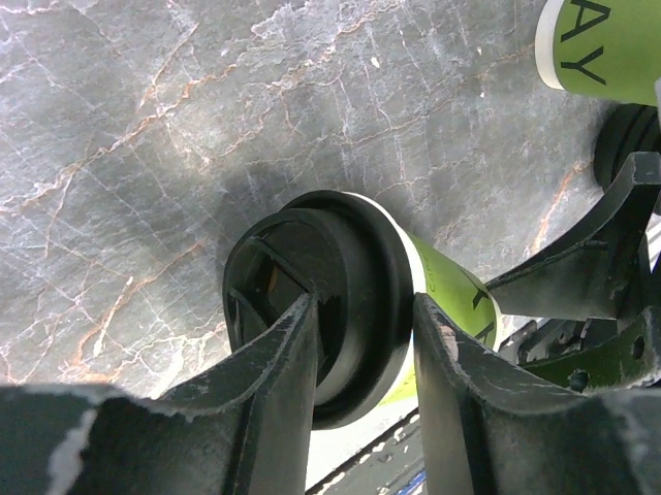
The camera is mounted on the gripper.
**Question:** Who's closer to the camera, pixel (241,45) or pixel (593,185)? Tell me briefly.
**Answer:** Pixel (241,45).

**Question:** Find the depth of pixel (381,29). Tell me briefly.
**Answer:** Maybe 8.1 in.

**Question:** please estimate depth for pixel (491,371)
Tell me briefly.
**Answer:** 3.2 in from the camera.

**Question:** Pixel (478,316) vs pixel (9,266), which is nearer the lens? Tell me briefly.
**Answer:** Looks like pixel (9,266).

